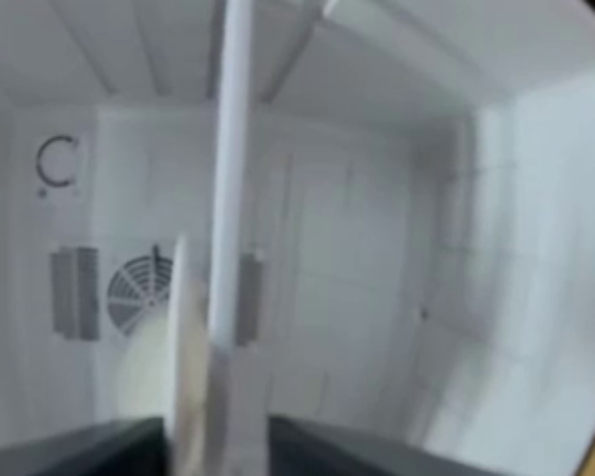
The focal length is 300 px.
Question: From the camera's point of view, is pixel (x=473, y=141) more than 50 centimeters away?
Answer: No

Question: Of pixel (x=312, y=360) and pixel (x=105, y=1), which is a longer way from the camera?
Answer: pixel (x=312, y=360)

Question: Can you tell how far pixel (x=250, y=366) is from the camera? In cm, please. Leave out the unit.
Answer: 26.1

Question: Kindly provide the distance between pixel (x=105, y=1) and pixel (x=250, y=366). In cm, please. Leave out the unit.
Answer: 28.4

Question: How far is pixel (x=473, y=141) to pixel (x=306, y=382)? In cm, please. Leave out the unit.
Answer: 25.8

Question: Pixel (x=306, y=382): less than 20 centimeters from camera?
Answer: No

